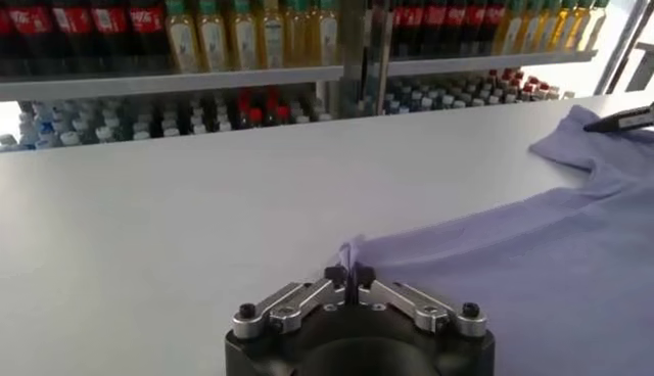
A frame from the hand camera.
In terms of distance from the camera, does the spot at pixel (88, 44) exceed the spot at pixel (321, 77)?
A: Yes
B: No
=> B
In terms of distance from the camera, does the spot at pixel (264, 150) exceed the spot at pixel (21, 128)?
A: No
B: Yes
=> A
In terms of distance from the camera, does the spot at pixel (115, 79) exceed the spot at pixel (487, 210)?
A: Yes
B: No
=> A
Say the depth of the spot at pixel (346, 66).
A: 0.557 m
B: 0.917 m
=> B
